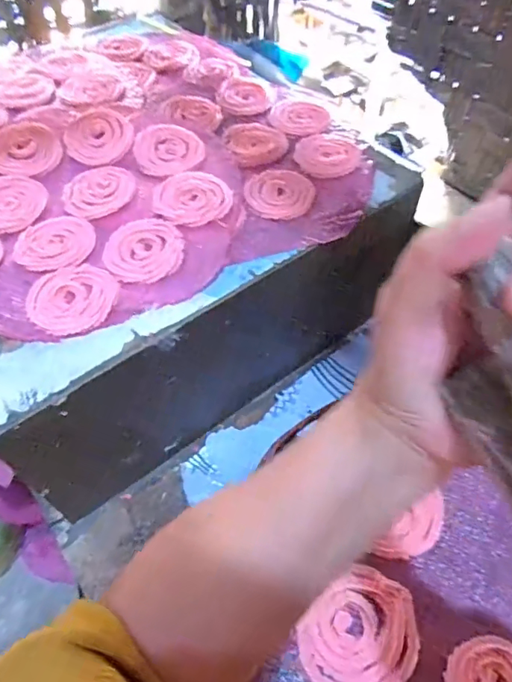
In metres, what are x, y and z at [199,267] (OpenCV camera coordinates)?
(-0.055, -0.071, 0.472)

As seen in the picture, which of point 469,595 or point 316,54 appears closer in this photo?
point 469,595

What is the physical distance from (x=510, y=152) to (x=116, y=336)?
603 millimetres

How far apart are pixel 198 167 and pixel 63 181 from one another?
5.97 inches

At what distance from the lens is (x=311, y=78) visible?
0.944 meters

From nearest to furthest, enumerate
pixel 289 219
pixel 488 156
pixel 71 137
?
pixel 289 219, pixel 71 137, pixel 488 156

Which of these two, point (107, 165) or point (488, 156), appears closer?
point (107, 165)

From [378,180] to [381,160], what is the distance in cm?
5.3

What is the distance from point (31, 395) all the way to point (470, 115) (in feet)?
2.275

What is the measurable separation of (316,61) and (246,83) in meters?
0.353

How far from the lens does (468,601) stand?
0.340m

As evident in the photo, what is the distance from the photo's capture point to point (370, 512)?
0.220 m

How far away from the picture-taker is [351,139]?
1.985ft

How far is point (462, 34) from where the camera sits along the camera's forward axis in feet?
2.150

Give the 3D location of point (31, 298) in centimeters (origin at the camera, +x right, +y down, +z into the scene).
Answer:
(-20.5, -3.9, 44.5)

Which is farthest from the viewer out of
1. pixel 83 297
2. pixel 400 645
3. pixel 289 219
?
pixel 289 219

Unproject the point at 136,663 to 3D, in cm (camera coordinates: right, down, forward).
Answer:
(-5.3, 14.3, 21.6)

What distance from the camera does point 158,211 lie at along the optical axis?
50.7 cm

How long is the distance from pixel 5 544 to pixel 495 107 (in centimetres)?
137.2

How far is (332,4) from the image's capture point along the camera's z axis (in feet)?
3.442

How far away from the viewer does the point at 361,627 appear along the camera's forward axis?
12.81 inches

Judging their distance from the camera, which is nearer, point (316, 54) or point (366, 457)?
point (366, 457)

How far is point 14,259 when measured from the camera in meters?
0.474
